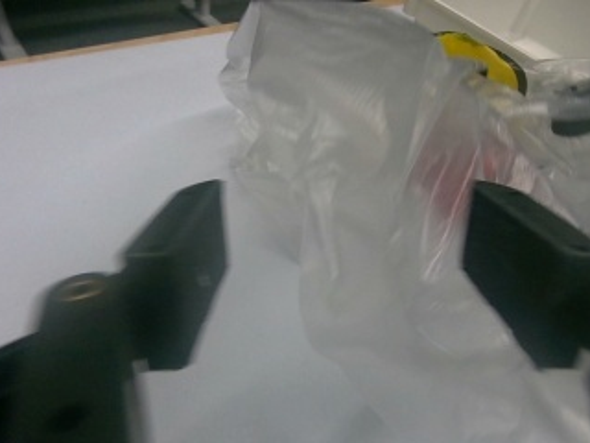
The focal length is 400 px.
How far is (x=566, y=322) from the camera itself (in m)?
0.073

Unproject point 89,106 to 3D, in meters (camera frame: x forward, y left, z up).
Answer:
(0.306, 0.152, 0.086)

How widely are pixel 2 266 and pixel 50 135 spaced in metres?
0.106

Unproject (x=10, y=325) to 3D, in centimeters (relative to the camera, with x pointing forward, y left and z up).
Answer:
(19.3, 13.2, -4.8)

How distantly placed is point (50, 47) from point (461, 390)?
5.770ft

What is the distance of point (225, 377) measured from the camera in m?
0.192

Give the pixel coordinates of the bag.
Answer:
(362, 139)

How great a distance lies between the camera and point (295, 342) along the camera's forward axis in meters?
0.209

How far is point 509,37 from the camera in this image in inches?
20.98

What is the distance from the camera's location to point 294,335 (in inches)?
8.31

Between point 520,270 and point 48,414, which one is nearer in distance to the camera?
point 48,414

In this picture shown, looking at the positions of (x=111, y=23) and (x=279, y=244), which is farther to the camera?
(x=111, y=23)

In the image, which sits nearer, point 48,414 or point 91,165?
point 48,414

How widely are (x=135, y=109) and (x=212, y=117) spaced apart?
0.057 meters

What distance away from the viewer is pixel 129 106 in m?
0.313

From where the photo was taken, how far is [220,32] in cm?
42.3

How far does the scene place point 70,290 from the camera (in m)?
0.070

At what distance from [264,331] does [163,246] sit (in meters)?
0.147
